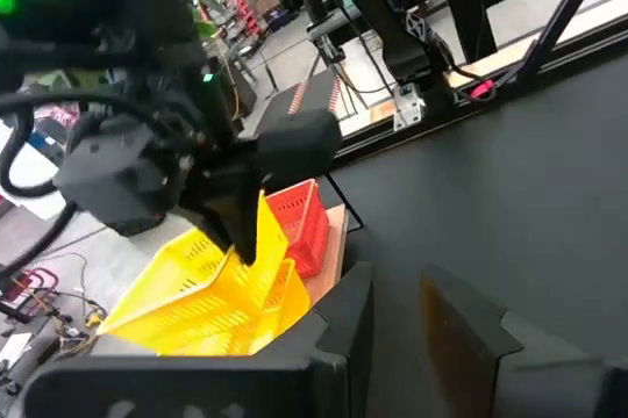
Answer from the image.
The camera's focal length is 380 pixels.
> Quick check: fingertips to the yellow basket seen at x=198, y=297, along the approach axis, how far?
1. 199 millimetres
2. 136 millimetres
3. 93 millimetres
2.
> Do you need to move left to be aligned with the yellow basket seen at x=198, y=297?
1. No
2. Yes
2.
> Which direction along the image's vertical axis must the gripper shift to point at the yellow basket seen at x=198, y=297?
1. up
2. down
2.
